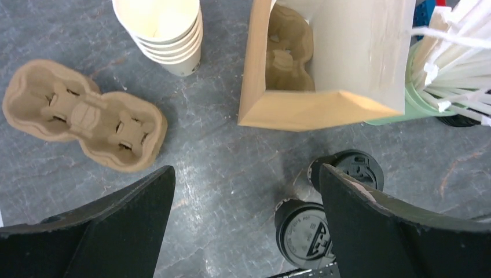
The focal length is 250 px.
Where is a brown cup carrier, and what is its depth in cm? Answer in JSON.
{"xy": [57, 107], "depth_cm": 37.7}
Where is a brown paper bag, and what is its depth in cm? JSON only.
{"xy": [355, 68], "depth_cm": 27.0}
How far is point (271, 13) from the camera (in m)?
0.412
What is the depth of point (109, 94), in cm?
35.1
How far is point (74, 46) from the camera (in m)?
0.421
